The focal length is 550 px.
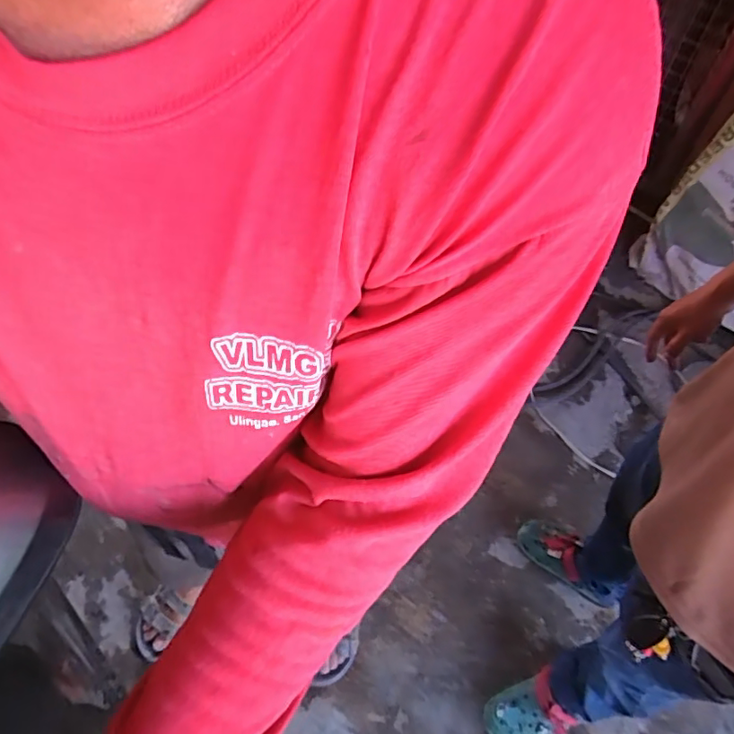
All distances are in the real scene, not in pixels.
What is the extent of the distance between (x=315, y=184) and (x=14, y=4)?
0.326 ft

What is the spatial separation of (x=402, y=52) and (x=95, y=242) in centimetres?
14.0

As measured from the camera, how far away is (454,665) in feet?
3.98

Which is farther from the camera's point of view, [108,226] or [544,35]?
[108,226]

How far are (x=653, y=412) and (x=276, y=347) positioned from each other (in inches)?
65.89

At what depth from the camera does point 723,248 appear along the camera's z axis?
154.7 centimetres

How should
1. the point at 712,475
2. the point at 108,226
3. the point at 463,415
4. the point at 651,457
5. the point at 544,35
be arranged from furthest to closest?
the point at 651,457 → the point at 712,475 → the point at 463,415 → the point at 108,226 → the point at 544,35

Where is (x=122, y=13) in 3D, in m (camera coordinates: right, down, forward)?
(-0.071, -0.104, 0.163)

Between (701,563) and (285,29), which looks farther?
(701,563)

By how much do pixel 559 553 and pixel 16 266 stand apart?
4.235ft

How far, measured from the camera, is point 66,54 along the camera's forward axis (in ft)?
0.57

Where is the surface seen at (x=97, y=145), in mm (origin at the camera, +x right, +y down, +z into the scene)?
(-89, -74, 188)

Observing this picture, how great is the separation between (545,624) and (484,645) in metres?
0.15

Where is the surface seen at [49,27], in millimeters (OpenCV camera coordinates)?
(-95, -103, 169)

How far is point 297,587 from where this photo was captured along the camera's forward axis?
314 mm

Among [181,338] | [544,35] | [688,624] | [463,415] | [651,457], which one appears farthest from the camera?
[651,457]

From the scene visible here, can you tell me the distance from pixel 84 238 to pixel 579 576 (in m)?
1.28

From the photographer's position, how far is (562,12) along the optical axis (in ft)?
0.52

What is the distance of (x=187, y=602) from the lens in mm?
1208

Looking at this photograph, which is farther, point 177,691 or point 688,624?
point 688,624

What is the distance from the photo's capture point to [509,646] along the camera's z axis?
1.22 m

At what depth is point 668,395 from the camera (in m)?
1.64

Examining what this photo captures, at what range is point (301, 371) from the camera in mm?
262
